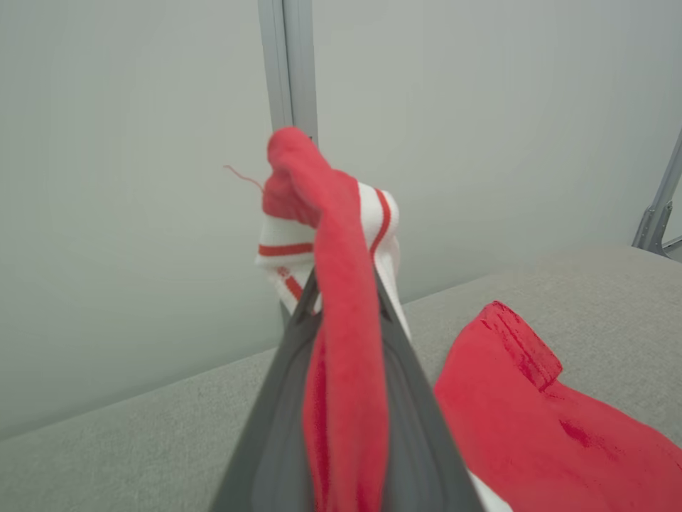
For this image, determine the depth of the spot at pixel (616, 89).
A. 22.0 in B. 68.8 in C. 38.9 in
A
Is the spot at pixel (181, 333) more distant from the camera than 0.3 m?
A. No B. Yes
B
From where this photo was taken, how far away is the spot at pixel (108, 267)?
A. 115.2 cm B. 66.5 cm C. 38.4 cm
C
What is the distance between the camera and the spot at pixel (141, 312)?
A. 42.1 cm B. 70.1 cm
A
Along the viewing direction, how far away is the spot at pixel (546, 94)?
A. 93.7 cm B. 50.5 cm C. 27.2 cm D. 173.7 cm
B
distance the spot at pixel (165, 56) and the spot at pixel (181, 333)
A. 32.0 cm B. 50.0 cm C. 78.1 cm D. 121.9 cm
A
